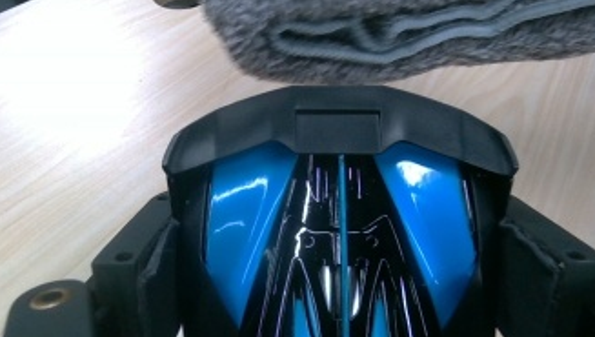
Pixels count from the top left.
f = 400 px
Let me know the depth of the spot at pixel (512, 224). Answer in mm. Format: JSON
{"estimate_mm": 74}
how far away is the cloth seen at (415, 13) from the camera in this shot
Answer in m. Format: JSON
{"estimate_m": 0.14}
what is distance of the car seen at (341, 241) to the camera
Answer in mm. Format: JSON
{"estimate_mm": 71}
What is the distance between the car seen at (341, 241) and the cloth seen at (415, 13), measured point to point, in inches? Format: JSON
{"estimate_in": 4}
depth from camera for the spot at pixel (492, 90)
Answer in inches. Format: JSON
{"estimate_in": 11}
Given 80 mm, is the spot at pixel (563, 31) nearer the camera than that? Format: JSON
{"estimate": false}
